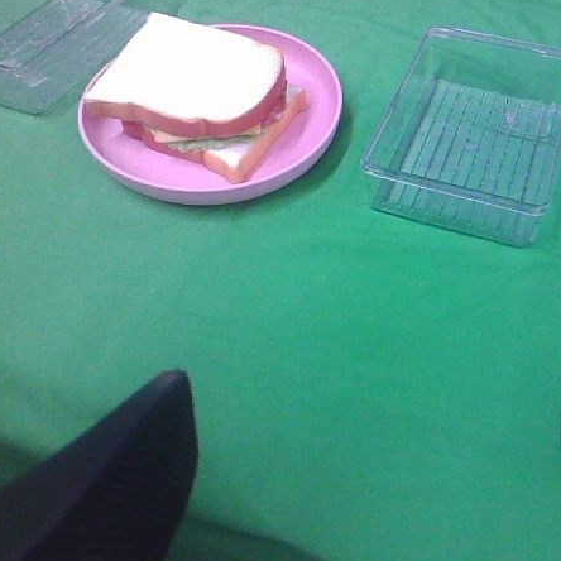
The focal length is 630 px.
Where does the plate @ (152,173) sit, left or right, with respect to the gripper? From what I can see, left.
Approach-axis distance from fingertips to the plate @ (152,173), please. 14.6 inches from the fingertips.
